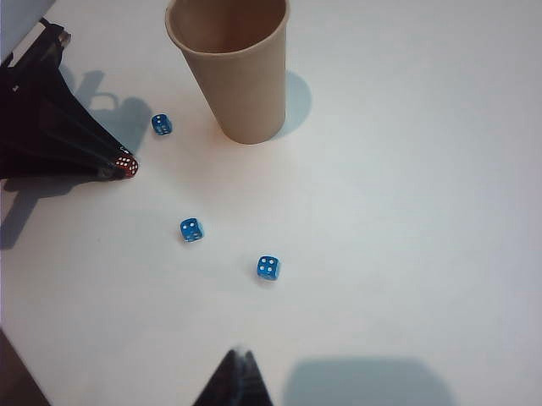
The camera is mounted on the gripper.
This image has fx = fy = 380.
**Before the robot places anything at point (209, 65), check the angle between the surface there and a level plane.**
around 81°

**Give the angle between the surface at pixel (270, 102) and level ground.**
around 82°

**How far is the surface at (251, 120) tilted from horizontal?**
around 83°

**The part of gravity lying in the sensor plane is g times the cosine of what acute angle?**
around 60°

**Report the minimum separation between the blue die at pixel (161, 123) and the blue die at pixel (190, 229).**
around 8.8 centimeters

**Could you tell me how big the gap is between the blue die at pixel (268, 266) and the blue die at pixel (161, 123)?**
around 13.6 centimeters

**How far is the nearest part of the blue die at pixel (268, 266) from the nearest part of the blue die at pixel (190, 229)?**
around 4.5 centimeters

